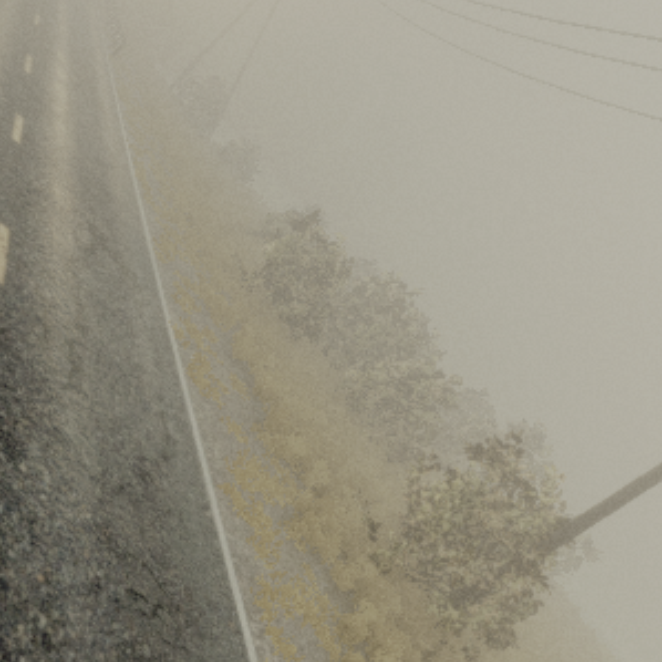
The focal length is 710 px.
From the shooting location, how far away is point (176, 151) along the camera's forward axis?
27229 mm

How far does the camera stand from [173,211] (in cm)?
2177

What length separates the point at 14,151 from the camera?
12.9 metres

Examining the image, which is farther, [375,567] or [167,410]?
[375,567]

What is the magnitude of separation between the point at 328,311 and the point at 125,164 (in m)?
7.14

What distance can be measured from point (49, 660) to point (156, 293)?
9.83 metres

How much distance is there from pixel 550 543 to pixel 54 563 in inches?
382

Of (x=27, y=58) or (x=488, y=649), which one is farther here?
(x=27, y=58)

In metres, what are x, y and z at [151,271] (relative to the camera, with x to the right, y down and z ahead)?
(-3.82, -1.21, 14.90)

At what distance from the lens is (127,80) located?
1370 inches

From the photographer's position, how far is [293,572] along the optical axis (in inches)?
401

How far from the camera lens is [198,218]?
2318 cm

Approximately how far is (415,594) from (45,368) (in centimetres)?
819

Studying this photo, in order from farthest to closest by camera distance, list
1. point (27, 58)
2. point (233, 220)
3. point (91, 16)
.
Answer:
point (91, 16) → point (233, 220) → point (27, 58)

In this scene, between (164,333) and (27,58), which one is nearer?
(164,333)

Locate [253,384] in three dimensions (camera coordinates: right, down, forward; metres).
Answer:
(-1.77, 1.22, 15.61)

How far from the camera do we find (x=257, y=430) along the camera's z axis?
13.5 m

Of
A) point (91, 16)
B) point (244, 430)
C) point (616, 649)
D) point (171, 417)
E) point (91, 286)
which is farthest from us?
point (91, 16)

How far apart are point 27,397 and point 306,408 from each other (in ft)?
28.0

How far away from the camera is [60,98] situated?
63.1ft

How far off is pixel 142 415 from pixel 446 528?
5753 mm

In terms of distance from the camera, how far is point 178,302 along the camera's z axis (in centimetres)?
1536
